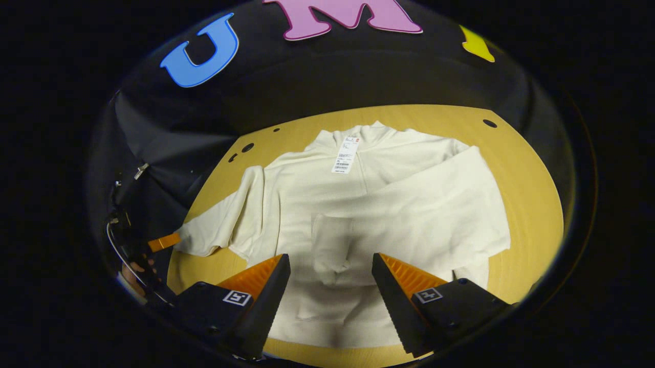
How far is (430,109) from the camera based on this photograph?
42.3 centimetres

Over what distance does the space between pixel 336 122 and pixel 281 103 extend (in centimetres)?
21.3

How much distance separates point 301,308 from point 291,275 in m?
0.060

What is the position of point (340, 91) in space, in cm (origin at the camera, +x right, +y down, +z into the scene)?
(4.0, -35.5, 44.4)

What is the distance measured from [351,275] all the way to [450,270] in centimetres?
13.0

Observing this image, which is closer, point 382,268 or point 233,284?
point 233,284

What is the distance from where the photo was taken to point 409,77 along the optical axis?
35.0 cm

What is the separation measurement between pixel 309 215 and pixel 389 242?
0.144 metres

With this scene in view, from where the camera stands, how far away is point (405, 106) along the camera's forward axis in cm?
45.9

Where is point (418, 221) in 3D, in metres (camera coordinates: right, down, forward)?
(0.128, 0.053, 0.202)

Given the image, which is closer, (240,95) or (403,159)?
(403,159)

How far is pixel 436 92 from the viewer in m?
0.379

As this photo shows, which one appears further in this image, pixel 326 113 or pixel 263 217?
pixel 326 113

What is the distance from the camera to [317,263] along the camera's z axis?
0.608ft

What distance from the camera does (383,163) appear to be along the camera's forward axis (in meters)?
0.313

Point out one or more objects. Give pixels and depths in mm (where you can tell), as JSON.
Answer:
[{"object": "cream sweatshirt", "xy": [389, 204], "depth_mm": 239}, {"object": "wooden table", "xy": [527, 194]}, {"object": "paper tag", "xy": [345, 156], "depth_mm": 357}]

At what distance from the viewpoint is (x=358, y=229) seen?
228 millimetres

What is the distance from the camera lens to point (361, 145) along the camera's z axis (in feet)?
1.197
